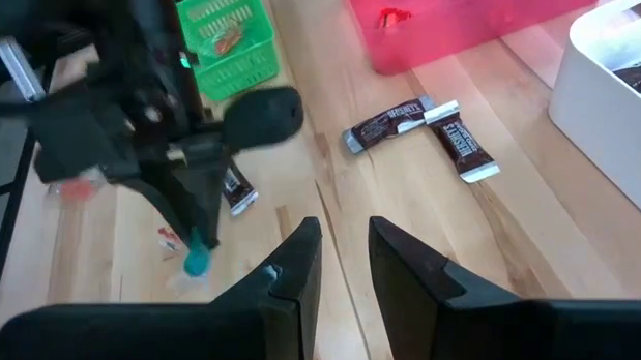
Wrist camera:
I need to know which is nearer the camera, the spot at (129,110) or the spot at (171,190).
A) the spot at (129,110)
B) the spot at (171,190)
A)
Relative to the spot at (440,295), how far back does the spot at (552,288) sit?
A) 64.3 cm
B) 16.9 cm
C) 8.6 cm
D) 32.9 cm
B)
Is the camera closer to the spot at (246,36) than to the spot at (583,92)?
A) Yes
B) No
B)
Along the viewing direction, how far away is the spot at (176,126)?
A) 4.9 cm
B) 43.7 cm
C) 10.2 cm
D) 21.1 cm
D)
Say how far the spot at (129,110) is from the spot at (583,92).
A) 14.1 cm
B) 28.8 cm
B)
